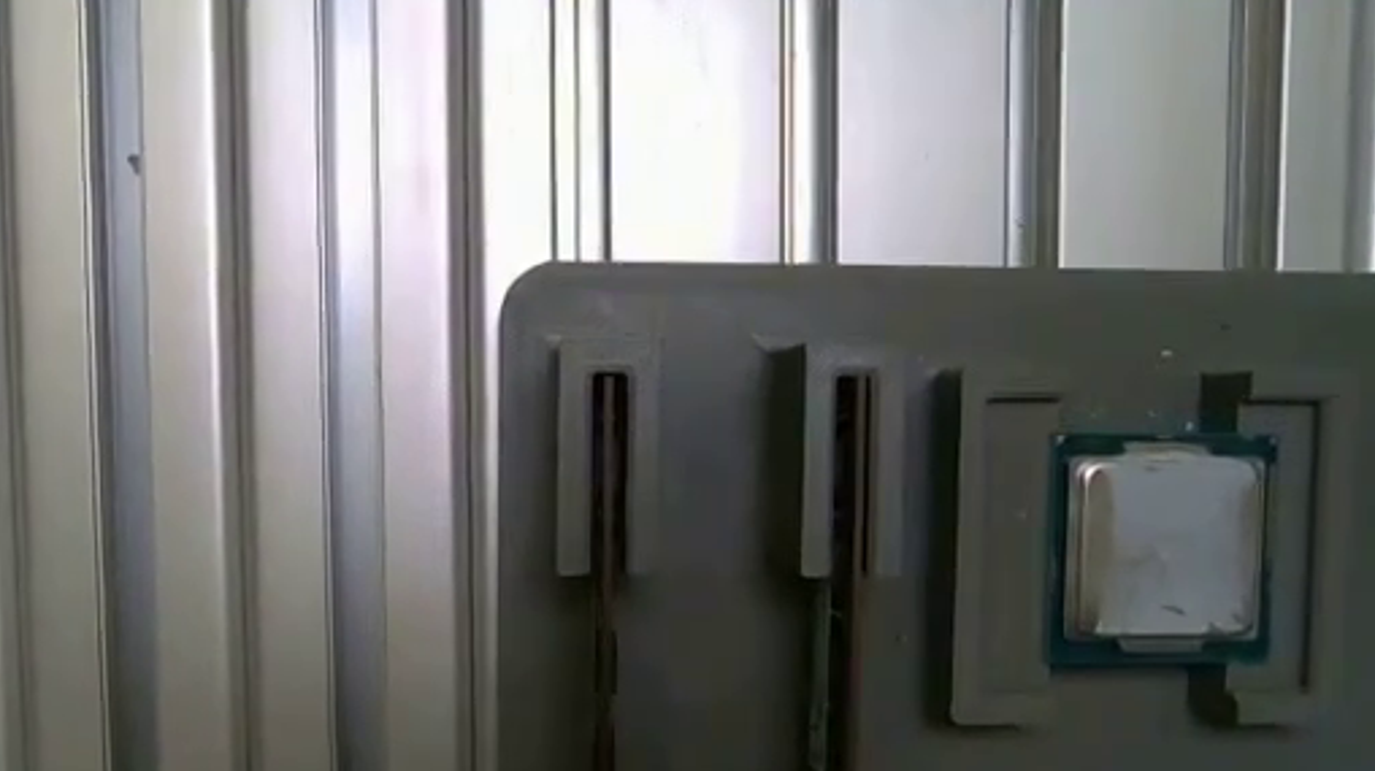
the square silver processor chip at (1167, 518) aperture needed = 3.2 centimeters
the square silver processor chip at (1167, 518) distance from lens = 16.8 centimeters
